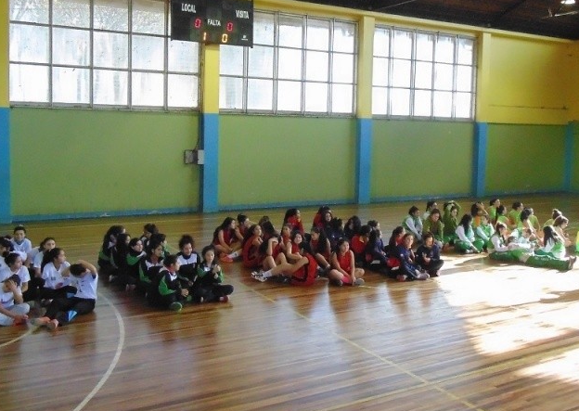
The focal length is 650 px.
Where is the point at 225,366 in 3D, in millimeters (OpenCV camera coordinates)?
(-569, 1443, 5960)

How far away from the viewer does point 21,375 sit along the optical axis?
568 cm

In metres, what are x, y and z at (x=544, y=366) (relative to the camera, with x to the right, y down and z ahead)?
(2.35, 1.48, 5.97)

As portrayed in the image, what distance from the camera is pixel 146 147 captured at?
50.7 ft

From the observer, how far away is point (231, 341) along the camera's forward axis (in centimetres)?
666

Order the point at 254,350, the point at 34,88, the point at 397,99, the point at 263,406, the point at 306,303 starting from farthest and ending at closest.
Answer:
1. the point at 397,99
2. the point at 34,88
3. the point at 306,303
4. the point at 254,350
5. the point at 263,406

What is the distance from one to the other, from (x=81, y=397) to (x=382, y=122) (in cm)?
1471

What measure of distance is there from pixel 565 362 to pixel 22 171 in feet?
38.4

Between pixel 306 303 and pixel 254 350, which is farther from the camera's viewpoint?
pixel 306 303

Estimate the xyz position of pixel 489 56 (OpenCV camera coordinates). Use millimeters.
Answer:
(6312, -4716, 20272)

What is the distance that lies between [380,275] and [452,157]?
11314 mm

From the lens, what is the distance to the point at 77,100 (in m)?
14.7

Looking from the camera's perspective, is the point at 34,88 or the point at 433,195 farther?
the point at 433,195

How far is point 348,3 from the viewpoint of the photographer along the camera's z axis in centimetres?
1744

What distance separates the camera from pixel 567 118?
2269 centimetres

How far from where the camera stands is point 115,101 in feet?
49.5

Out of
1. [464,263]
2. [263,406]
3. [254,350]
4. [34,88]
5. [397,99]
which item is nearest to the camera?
[263,406]

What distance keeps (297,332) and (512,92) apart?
1671 centimetres

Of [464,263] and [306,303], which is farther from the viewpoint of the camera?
[464,263]

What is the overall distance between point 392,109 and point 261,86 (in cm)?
431

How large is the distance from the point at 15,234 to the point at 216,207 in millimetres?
7702

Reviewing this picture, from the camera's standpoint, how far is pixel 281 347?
21.4 feet

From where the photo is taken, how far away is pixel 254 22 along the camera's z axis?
16486 millimetres
